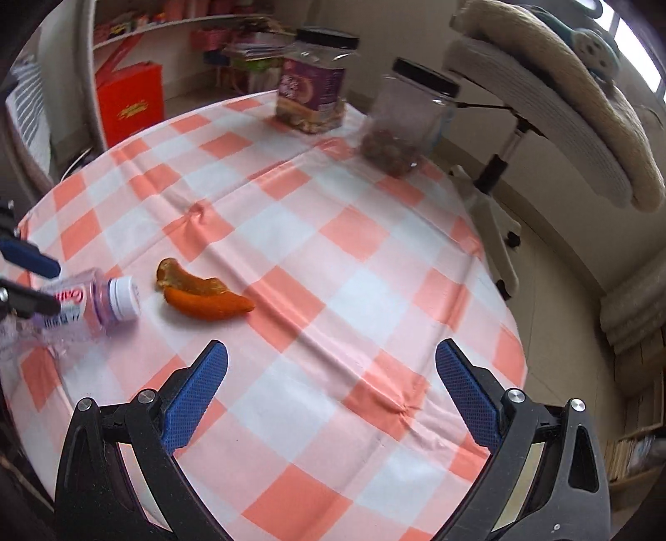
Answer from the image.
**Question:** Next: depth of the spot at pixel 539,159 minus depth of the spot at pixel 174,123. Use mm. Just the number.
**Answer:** 441

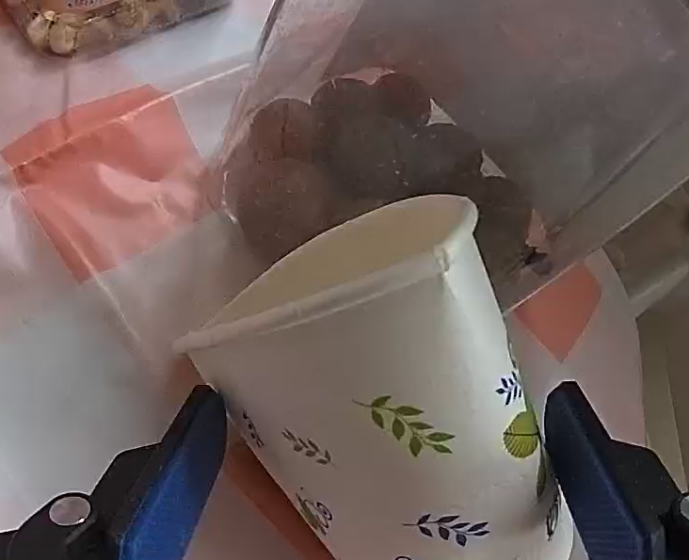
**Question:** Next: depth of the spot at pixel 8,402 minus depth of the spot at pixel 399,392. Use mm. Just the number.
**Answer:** 36

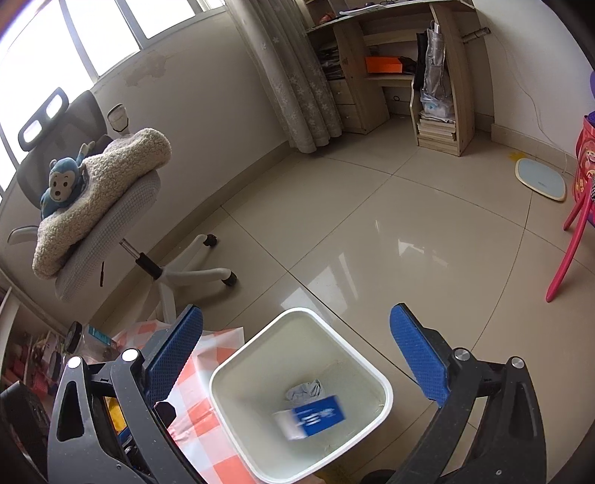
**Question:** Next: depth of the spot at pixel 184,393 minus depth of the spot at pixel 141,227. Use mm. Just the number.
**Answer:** -781

